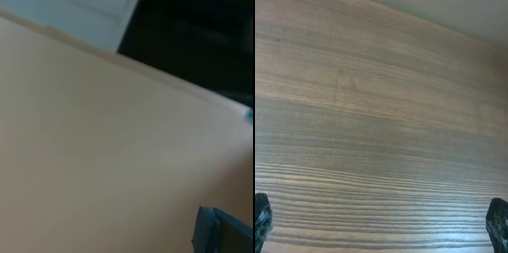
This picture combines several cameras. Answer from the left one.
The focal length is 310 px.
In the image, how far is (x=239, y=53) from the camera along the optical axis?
120.15 inches

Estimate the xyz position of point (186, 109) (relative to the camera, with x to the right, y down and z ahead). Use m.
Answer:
(0.178, -0.053, 1.021)

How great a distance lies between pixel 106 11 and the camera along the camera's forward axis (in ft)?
8.82

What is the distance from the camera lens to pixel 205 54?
3008mm

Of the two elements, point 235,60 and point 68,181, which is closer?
point 68,181

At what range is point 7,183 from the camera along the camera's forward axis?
3.085 ft

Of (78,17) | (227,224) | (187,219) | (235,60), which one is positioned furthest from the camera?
(235,60)

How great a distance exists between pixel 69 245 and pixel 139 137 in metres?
0.40

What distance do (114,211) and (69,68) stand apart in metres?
0.47

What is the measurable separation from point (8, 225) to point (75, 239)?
21.7cm

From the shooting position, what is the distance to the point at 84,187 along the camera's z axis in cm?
97.2

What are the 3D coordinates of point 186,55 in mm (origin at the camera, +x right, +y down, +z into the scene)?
(528, -650, 2983)

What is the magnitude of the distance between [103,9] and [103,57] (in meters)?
1.88

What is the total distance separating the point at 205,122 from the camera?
3.369 feet

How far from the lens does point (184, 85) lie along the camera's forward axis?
1021mm

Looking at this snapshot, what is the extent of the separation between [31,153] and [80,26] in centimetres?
192.9

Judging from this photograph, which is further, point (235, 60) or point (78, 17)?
point (235, 60)

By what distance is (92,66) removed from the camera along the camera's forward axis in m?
0.99

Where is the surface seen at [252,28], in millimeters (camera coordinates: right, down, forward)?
(1106, -897, 3070)

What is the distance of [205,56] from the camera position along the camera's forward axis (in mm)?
3007

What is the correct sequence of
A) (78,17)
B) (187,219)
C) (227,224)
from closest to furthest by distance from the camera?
1. (227,224)
2. (187,219)
3. (78,17)

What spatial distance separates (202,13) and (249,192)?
2353mm

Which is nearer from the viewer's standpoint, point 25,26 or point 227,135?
point 25,26
